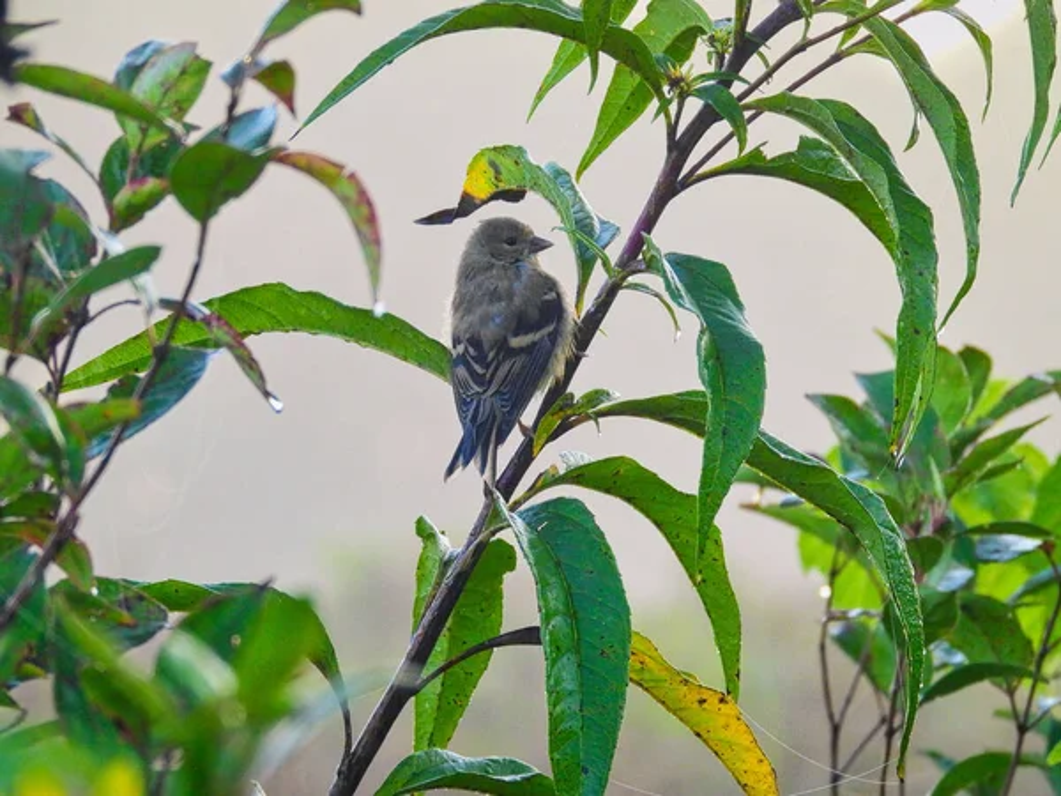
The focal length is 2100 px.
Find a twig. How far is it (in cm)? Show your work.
Position in the image: (481, 648)
Edge pixels: (412, 687), (540, 628)
Apparent span = √((540 - 412)² + (687 - 628)²) = 141 px
True span ≈ 6.0 cm
Depth = focal length · true span / apparent span = 2100 · 6.0 / 141 = 89.4 cm
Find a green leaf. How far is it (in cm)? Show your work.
Position in the image: (276, 319)
Edge pixels: (68, 375), (435, 340)
Apparent span = √((435 - 68)² + (375 - 340)²) = 369 px
True span ≈ 16.2 cm
Depth = focal length · true span / apparent span = 2100 · 16.2 / 369 = 92.2 cm
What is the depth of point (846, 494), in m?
0.872
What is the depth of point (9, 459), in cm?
71.0
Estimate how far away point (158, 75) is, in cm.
74.0
